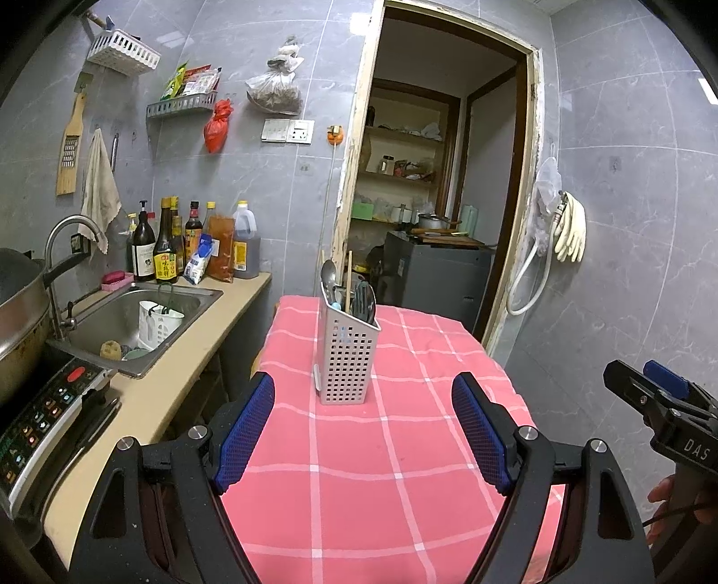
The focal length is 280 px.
Along the camera's viewing axis, the holder at 348,360 is 369 millimeters out.
Out of the point at 556,218 and the point at 351,239, closest to the camera is the point at 556,218.
The point at 477,517 has a depth from the camera of 227 millimeters.
